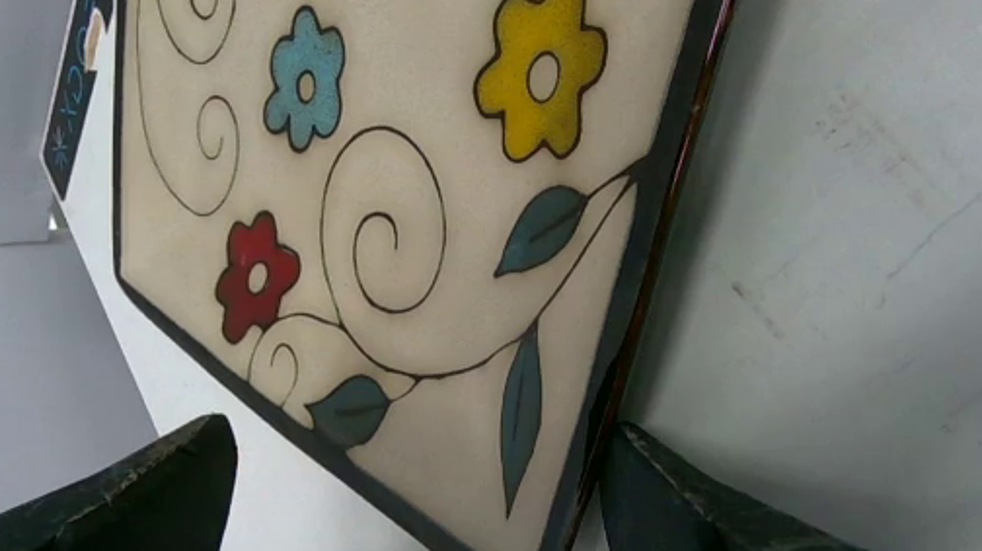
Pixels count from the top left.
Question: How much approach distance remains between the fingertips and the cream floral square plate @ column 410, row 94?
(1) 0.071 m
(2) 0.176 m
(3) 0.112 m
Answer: 1

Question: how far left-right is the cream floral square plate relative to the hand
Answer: left by 0.002 m

